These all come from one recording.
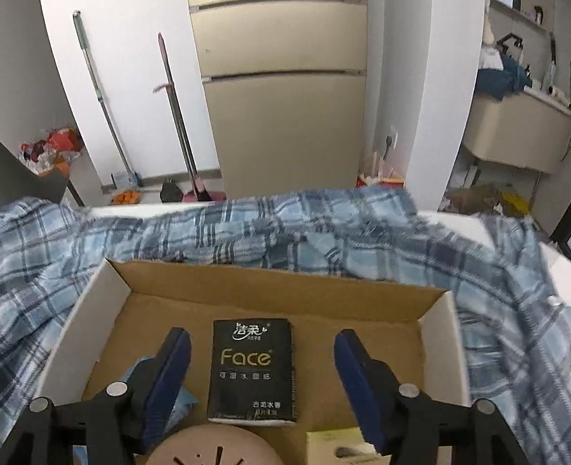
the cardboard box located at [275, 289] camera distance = 179 millimeters
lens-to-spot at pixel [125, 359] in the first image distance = 164 millimeters
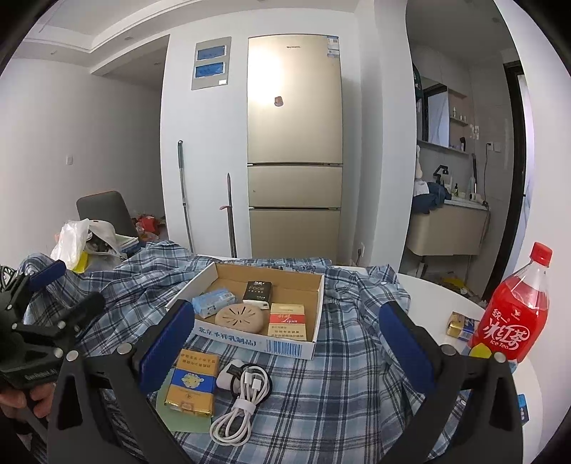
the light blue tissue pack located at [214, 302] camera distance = 359 millimeters
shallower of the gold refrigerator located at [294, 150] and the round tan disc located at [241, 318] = the round tan disc
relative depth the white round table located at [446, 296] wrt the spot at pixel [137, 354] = 335 millimeters
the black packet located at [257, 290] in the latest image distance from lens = 402 millimeters
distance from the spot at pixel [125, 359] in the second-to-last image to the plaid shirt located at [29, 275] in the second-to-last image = 169 millimeters
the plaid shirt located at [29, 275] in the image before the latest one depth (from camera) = 207 millimeters
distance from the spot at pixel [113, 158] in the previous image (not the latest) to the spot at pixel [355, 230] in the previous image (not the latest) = 1705 millimeters
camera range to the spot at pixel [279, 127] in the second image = 1069 millimeters
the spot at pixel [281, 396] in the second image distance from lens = 217 millimeters
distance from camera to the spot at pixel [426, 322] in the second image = 326 millimeters
